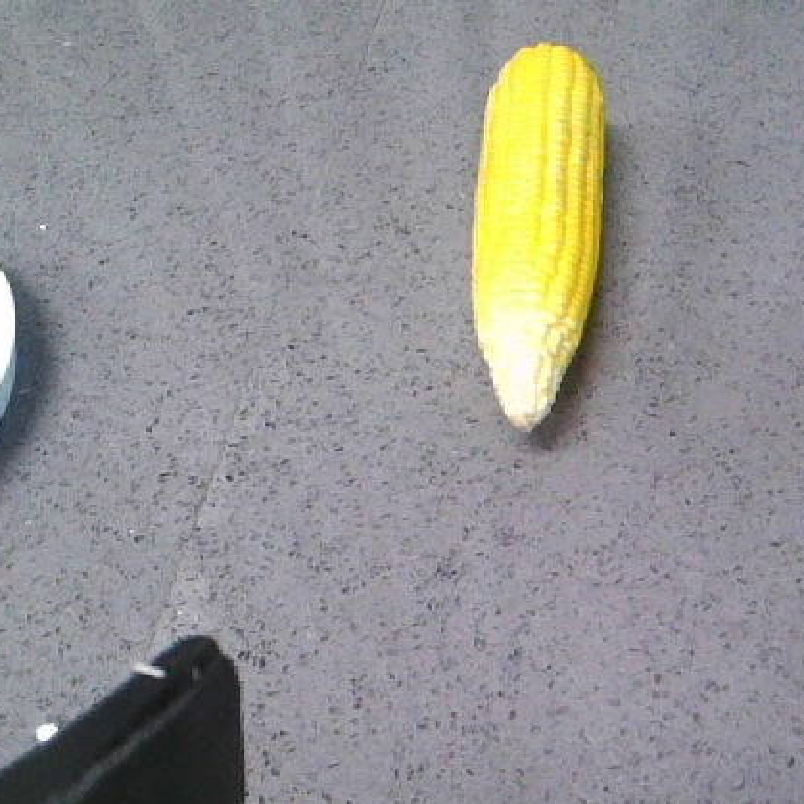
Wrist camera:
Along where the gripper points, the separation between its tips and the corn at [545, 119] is 28.2cm.
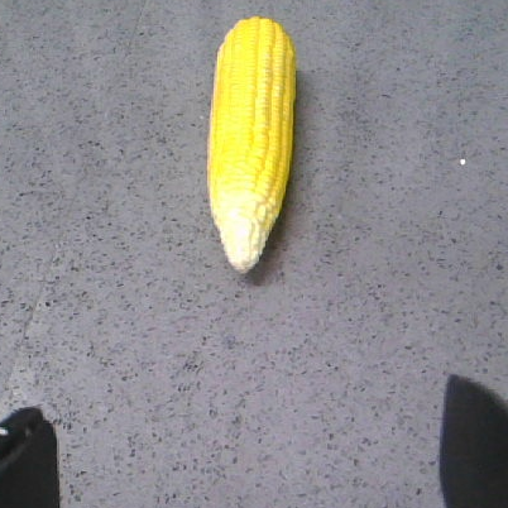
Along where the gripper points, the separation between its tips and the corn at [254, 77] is 27.4cm.
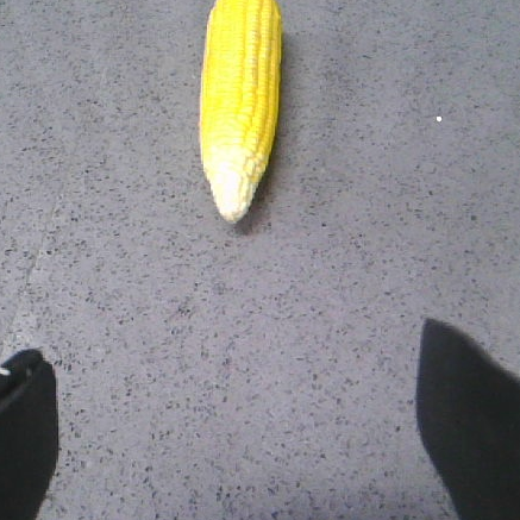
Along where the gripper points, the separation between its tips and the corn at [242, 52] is 26.6cm.
